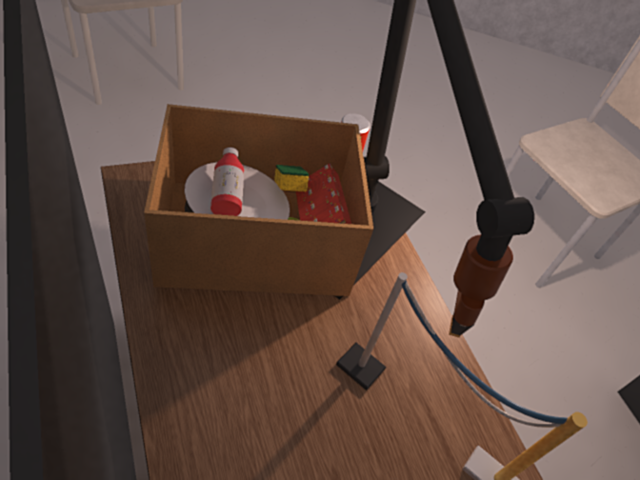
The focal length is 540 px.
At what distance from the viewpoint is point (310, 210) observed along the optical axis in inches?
43.89

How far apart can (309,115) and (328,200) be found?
1655 mm

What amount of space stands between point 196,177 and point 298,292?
1.027ft

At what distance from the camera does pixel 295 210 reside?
128.6 centimetres

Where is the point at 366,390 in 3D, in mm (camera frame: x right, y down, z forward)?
(87, 282, 1023)

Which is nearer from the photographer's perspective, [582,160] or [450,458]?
[450,458]

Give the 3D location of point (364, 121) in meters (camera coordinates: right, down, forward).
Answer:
(0.112, -0.299, 1.371)

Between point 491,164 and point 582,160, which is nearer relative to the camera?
point 491,164

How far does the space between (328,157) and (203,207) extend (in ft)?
1.076

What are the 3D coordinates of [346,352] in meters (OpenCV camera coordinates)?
(0.051, 0.219, 1.055)

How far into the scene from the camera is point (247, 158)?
1.232 m

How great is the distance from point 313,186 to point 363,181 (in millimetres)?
137

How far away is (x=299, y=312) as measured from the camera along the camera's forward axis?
1.113m

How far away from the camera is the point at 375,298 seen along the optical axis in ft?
3.826

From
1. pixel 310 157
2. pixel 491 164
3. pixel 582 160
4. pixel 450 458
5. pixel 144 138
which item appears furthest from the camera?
pixel 144 138

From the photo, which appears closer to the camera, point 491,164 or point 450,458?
point 491,164

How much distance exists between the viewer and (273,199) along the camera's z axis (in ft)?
3.765

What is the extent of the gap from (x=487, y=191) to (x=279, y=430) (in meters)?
0.540

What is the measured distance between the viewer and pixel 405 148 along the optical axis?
2629 millimetres

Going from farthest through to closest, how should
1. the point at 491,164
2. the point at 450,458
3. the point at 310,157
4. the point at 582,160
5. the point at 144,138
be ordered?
the point at 144,138 > the point at 582,160 > the point at 310,157 > the point at 450,458 > the point at 491,164

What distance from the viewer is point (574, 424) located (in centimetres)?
73.4

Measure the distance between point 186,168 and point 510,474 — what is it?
0.901m

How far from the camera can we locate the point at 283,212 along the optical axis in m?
1.124
